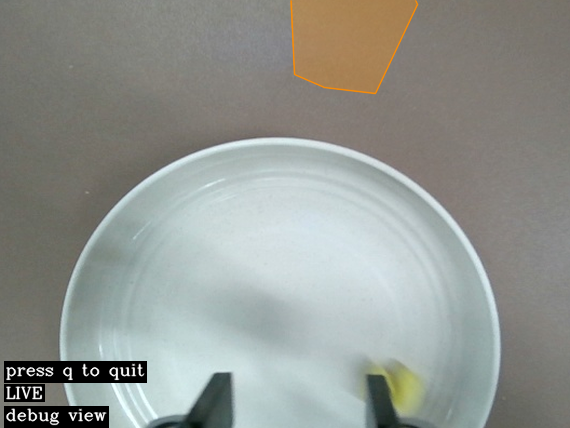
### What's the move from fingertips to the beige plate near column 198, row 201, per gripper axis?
4.9cm left, then 7.6cm up, then 3.8cm forward

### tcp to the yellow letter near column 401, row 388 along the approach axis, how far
About 4.4cm

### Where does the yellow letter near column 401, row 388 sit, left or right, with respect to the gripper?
Right

